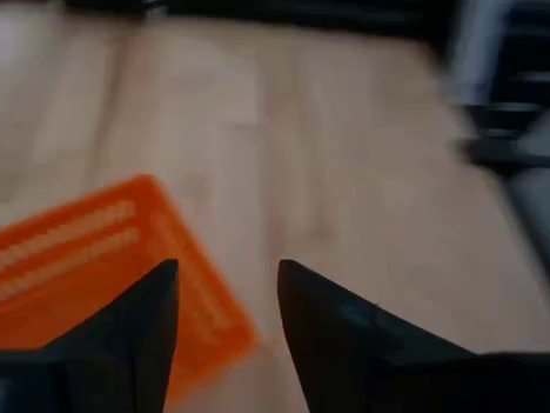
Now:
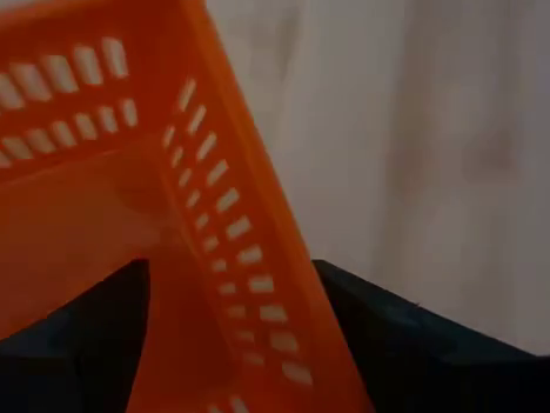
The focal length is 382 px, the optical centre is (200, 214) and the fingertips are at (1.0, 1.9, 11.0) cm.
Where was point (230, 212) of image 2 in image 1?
[192, 277]
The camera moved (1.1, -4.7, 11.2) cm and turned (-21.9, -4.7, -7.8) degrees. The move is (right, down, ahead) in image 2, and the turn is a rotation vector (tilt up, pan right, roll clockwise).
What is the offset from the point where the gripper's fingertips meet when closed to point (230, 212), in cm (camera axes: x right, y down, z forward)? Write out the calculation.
In image 1: (192, 277)
Lens distortion: small
Without the rotation = (192, 277) rotated by (21.9, 4.7, 7.8) degrees = (225, 130)
Shift in y = 130 - 212 = -82 px
Pixels from centre = 130 - 214 = -84 px
Depth = (focal length * move down - pixels from centre * move ahead) / shift = (382 * (-4.7) - (-84) * 11.2) / (-82) = (-1795.4 - (-940.8)) / (-82) = -854.6 / (-82) = 10.4 cm
Right of the camera = (x - centre x) * depth / focal length = (230 - 200) * 10.4 / 382 = 0.8 cm
Down from the camera = (y - centre y) * depth / focal length = (212 - 214) * 10.4 / 382 = -0.1 cm
From the fingertips = (right, down, depth) - fingertips = (0.8, -0.1, 10.4) - (1.0, 1.9, 11.0) = (-0.2, -2.0, -0.6) cm
Between the fingers? no
